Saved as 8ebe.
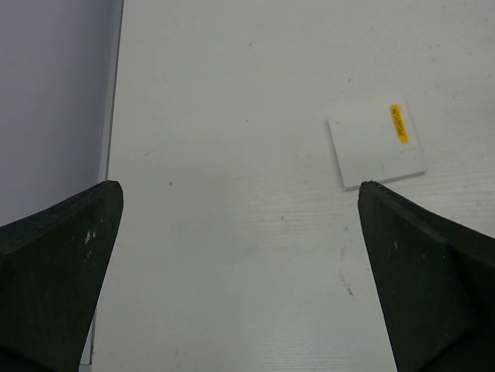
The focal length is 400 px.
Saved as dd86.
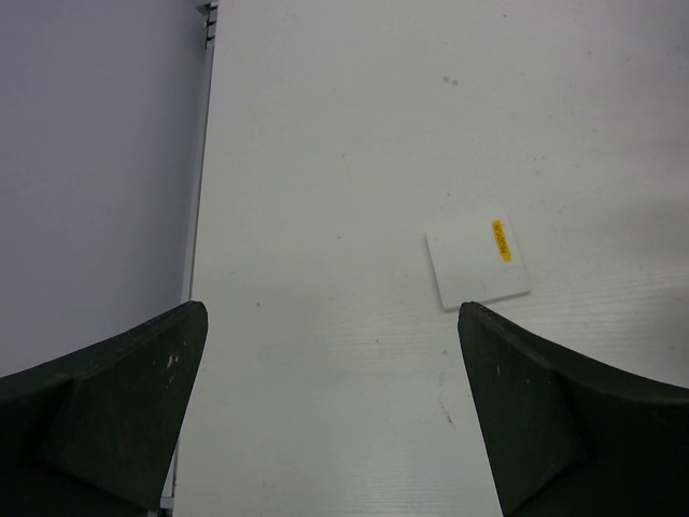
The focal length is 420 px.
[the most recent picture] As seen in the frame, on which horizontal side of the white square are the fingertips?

left

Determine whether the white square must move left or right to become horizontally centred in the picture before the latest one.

left

